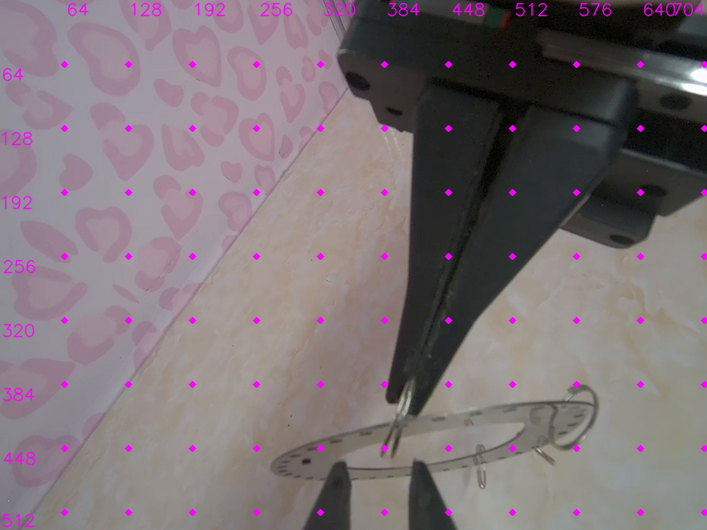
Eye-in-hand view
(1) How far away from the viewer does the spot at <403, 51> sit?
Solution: 8.8 centimetres
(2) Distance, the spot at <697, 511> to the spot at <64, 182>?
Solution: 61.2 centimetres
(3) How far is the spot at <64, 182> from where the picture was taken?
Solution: 43.4 centimetres
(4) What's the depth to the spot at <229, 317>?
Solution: 45.6 centimetres
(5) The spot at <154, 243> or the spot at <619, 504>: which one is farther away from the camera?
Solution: the spot at <154, 243>
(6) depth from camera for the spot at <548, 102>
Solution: 7.5 centimetres
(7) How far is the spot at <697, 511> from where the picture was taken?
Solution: 17.5 centimetres
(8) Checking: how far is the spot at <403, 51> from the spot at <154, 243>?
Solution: 51.1 centimetres
